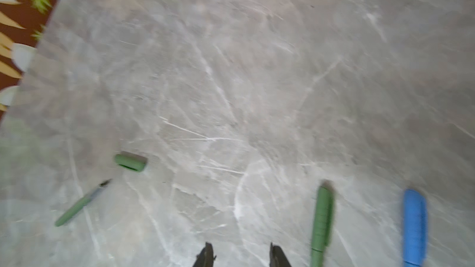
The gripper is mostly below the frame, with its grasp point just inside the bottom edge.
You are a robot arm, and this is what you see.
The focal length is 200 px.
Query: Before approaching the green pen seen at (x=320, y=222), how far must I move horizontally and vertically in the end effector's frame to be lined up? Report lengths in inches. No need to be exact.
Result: The alignment correction needed for the green pen seen at (x=320, y=222) in the gripper's own frame is 3 in right and 3 in down.
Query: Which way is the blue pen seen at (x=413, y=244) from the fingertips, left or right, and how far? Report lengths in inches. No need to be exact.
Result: The side-to-side move that centers the gripper on the blue pen seen at (x=413, y=244) is 6 in right.
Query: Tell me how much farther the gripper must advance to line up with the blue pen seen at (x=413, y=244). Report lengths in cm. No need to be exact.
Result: The forward distance from the fingertips along the tool axis to the blue pen seen at (x=413, y=244) is 5 cm.
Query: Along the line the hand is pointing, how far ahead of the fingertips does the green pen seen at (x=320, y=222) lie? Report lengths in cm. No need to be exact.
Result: Along where the gripper points, the separation between its tips and the green pen seen at (x=320, y=222) is 8 cm.
